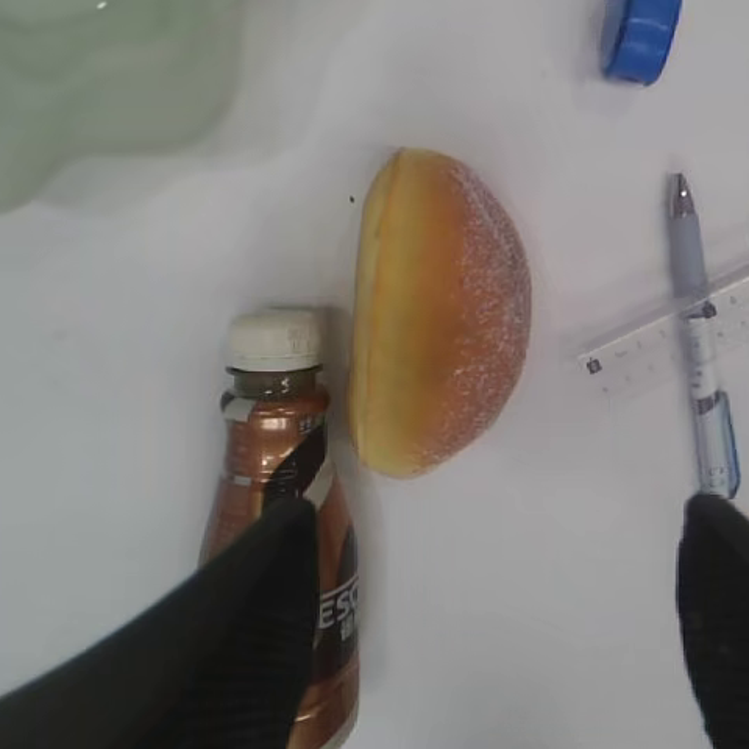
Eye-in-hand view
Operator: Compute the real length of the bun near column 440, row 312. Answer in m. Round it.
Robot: 0.11 m
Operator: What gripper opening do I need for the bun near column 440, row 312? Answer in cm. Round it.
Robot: 6 cm
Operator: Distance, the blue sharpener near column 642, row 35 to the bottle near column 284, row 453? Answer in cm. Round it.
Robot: 19 cm
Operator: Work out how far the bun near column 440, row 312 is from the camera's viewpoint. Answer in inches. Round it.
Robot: 10 in
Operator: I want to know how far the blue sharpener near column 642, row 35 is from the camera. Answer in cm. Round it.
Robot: 26 cm
